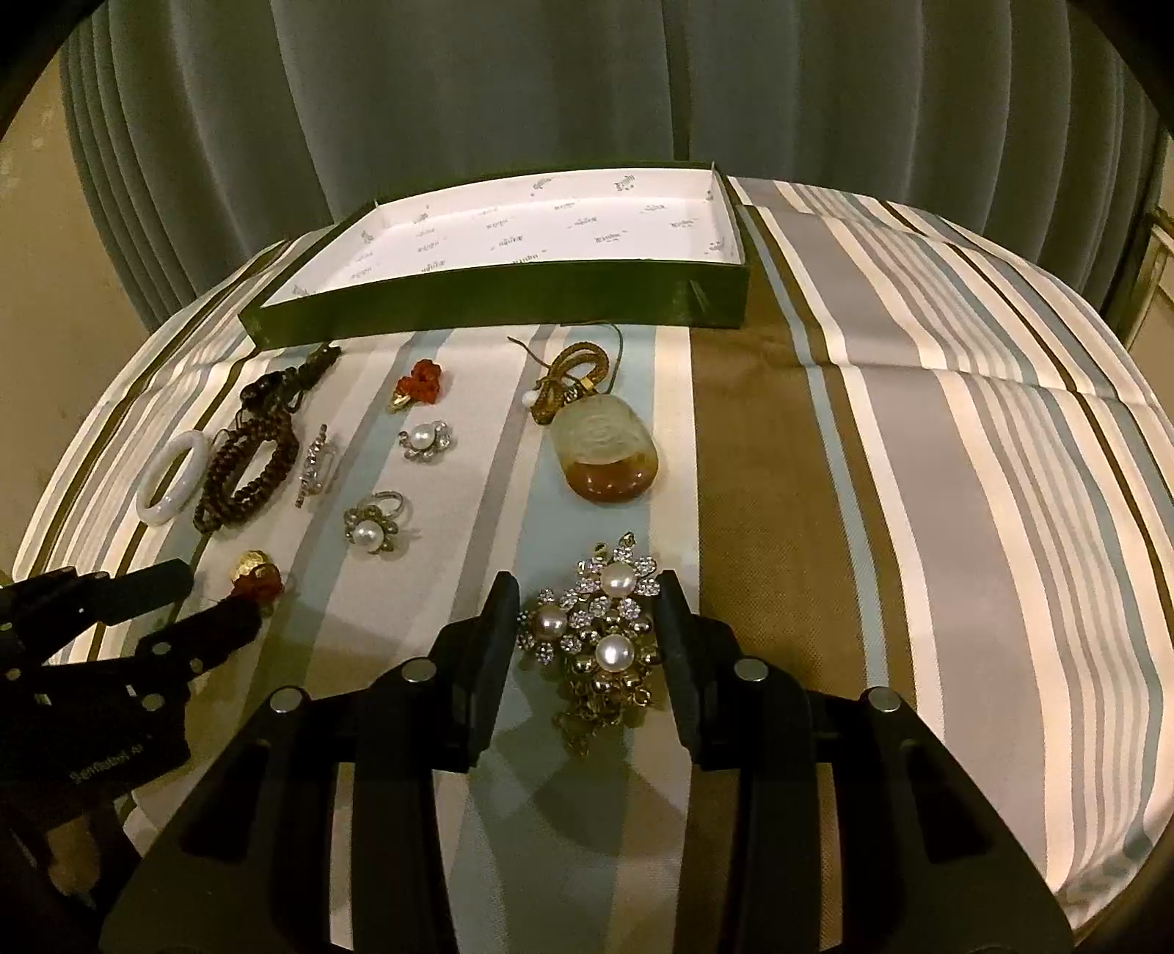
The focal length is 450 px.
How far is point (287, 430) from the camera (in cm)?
18.5
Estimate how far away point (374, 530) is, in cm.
14.0
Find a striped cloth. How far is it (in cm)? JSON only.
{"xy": [915, 478], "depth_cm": 13.9}
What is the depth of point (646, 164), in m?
0.310
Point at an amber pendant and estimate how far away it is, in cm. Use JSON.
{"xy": [605, 448], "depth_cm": 15.2}
